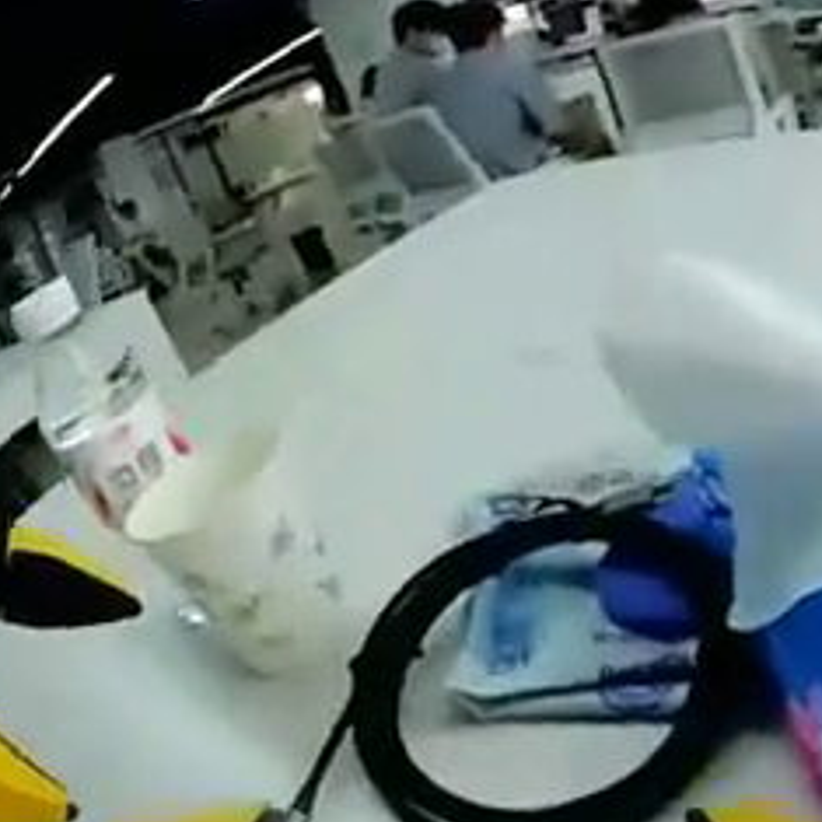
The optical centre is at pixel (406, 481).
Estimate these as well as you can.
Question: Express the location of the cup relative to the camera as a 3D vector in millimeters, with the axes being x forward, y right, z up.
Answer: 252, -85, -12

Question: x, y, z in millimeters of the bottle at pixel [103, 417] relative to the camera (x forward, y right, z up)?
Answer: 296, -156, 31

